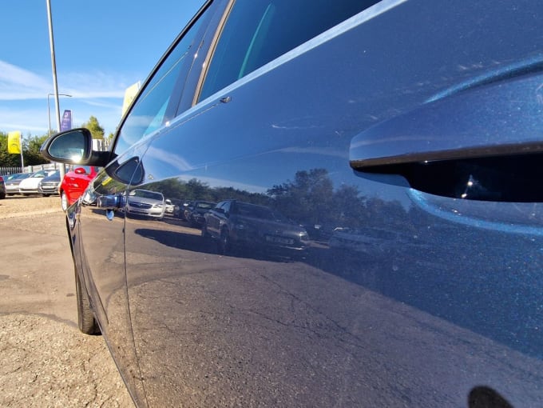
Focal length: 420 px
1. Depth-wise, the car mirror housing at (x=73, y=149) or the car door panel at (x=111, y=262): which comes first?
The car door panel
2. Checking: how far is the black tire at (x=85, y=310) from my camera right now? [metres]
1.750 m
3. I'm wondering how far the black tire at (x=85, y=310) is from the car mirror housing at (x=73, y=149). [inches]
25.9 in
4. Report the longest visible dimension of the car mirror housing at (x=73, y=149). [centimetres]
25.9 cm
